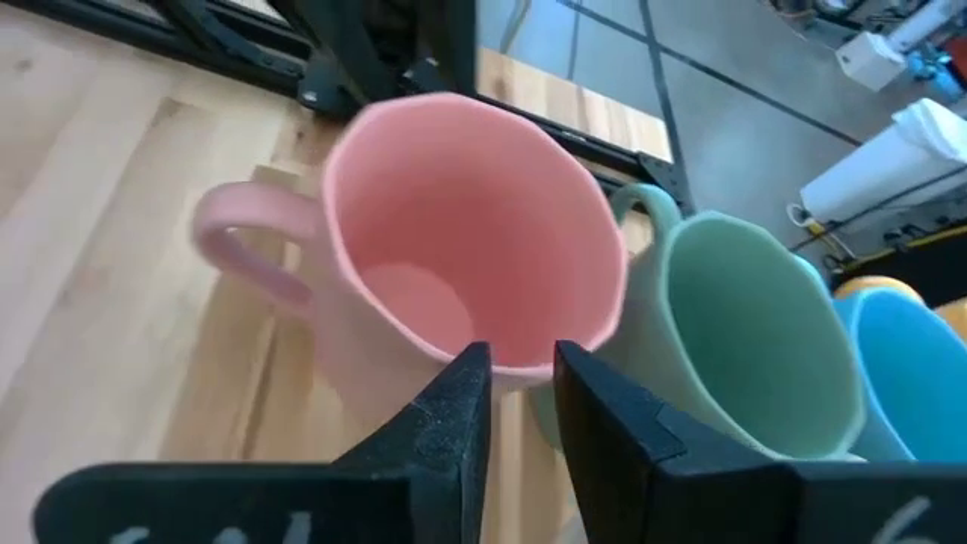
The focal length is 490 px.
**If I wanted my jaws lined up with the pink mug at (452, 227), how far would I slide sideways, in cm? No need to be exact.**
Left by 2 cm.

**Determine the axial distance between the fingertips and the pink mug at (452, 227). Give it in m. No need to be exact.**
Approximately 0.08 m.

